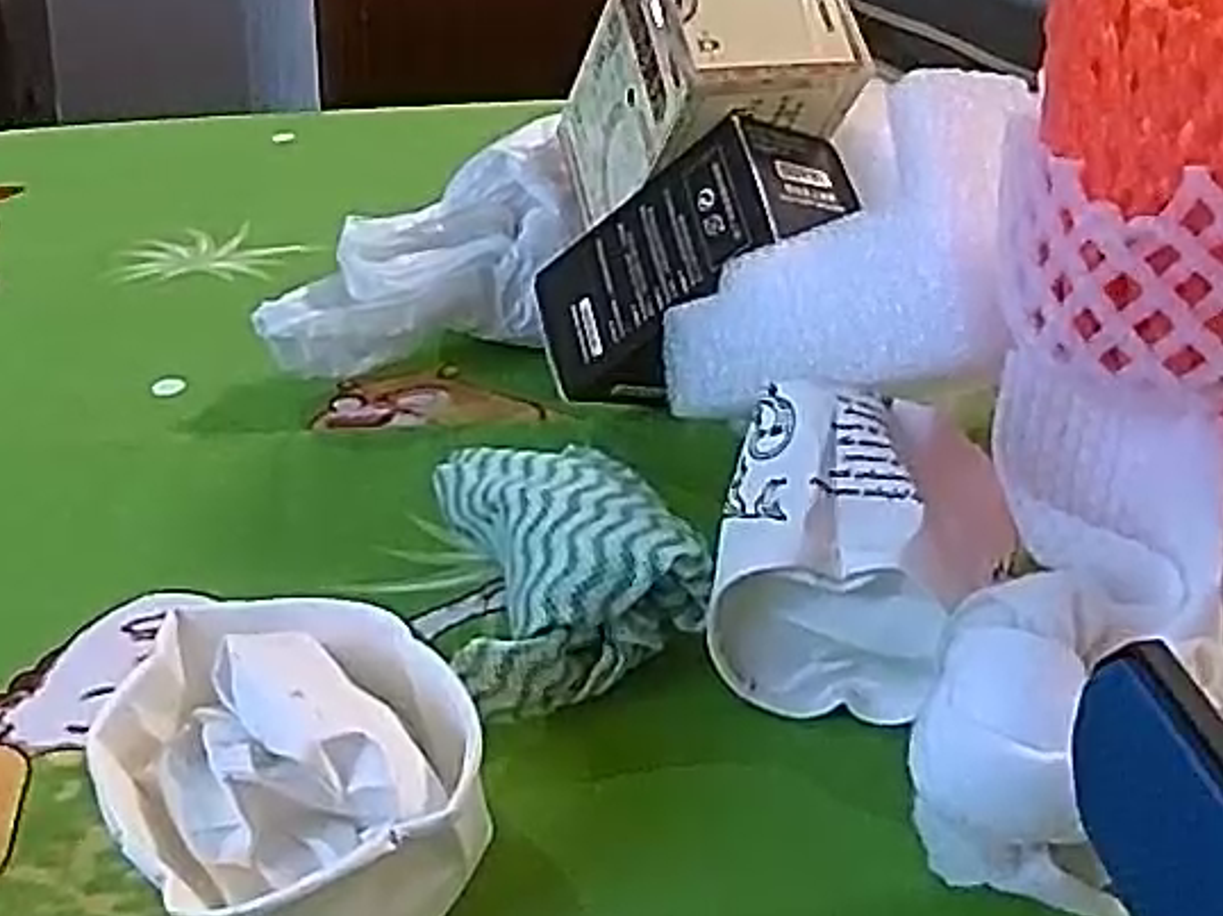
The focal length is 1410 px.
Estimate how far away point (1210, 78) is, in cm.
21.7
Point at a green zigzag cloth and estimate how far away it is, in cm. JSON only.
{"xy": [564, 580], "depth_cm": 27.6}
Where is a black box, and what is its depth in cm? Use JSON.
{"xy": [689, 251], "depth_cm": 34.3}
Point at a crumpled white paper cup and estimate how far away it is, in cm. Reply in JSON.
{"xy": [292, 773], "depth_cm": 22.7}
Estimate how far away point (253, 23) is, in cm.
166.8
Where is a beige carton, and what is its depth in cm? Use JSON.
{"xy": [712, 57], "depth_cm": 32.7}
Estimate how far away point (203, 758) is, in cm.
23.5
